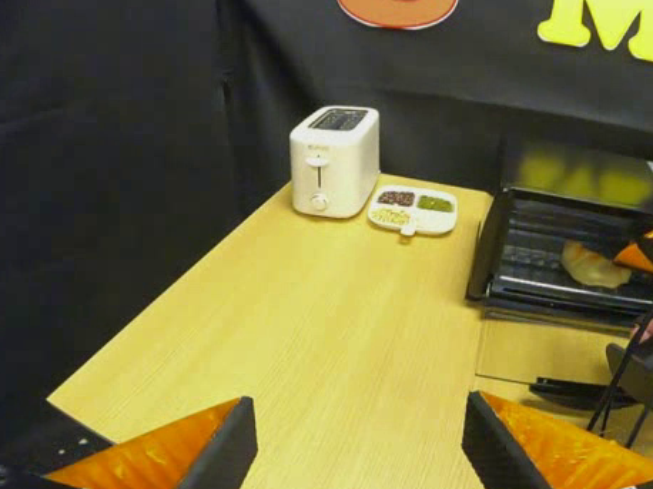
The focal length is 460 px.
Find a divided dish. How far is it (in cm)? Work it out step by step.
Pixel: (414, 210)
Endpoints: (365, 210), (455, 210)
Span in pixels = 455 − 365 = 90 px
Real span ≈ 14.8 cm
Depth = focal length × real span ÷ span in pixels = 460 × 14.8 ÷ 90 = 75.6 cm
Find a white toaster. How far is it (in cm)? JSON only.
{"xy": [334, 160], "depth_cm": 66.6}
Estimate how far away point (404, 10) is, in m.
0.816
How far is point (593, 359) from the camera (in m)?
0.454
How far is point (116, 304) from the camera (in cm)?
78.6
